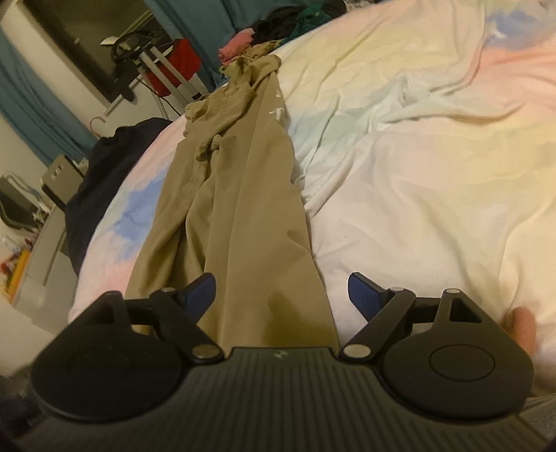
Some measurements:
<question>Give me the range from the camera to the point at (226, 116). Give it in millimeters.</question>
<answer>Approx. 423 millimeters.</answer>
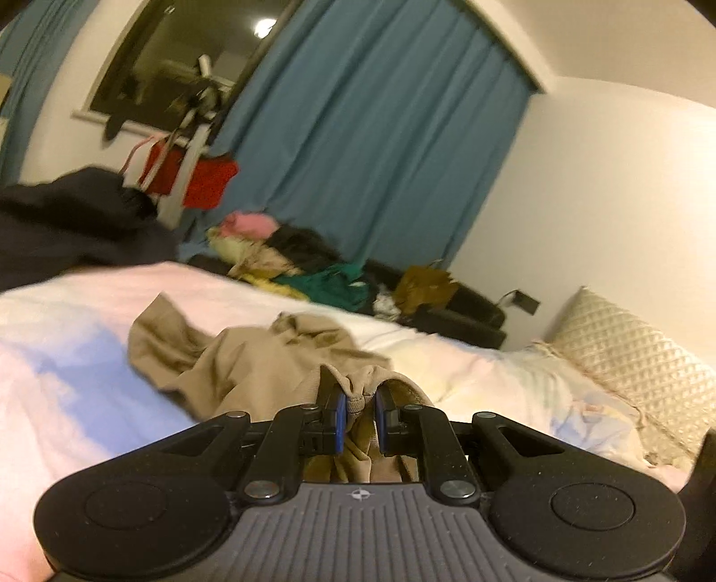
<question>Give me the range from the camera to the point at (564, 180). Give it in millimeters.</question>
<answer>Approx. 1664 millimeters.</answer>
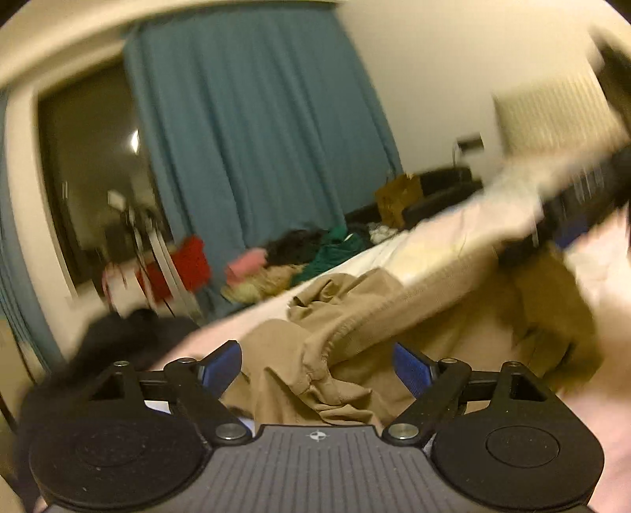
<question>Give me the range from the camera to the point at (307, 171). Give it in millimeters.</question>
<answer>Approx. 1746 millimeters.</answer>
